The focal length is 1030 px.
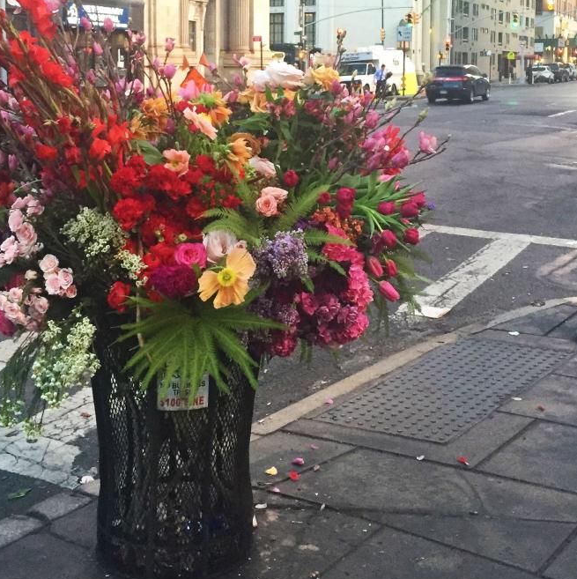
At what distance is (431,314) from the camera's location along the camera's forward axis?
26.1ft

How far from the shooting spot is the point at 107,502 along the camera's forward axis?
373 cm

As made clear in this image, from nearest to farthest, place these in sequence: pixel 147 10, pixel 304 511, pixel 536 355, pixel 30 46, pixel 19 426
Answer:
pixel 30 46 < pixel 304 511 < pixel 19 426 < pixel 536 355 < pixel 147 10

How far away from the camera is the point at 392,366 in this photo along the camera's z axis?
21.0 feet

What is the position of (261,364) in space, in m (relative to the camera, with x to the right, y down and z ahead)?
(-0.10, 0.27, 3.67)

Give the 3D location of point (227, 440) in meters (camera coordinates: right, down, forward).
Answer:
(-0.22, 0.53, 3.67)

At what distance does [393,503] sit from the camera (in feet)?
14.1

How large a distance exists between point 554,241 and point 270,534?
7701mm

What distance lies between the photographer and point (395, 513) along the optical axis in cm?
422

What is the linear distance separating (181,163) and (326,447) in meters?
2.24

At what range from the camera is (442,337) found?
279 inches

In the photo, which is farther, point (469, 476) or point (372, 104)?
point (469, 476)

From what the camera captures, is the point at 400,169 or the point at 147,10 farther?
the point at 147,10

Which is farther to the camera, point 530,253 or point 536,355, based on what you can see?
point 530,253

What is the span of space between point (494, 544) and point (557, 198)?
35.5ft

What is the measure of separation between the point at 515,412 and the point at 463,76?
3774 centimetres

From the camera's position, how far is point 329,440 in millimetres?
5087

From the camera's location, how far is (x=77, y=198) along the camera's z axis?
10.5 feet

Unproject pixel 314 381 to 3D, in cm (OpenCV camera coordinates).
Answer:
(16, 55, 626)

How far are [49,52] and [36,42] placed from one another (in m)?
0.06

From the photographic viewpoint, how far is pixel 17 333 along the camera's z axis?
11.4ft

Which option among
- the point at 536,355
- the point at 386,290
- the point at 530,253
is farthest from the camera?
the point at 530,253

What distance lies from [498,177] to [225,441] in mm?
13226
